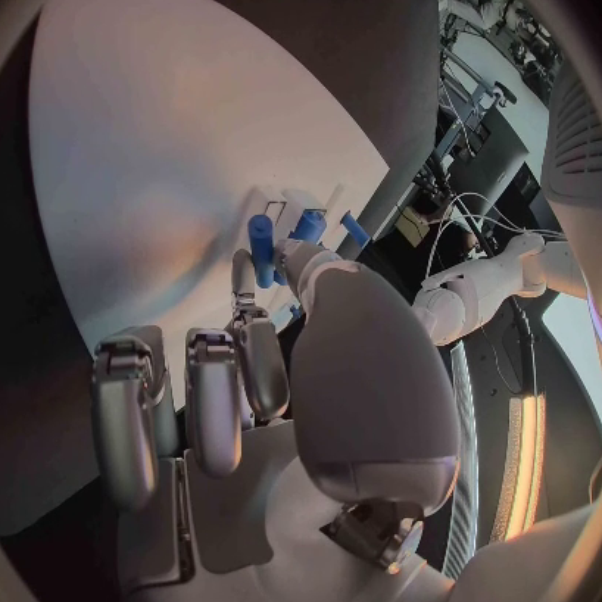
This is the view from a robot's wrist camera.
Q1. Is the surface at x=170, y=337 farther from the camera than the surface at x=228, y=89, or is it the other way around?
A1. the surface at x=170, y=337

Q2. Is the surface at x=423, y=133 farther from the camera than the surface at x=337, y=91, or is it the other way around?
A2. the surface at x=423, y=133

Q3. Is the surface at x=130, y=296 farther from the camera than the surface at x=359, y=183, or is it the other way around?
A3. the surface at x=359, y=183

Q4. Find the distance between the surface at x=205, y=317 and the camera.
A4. 16.7 centimeters

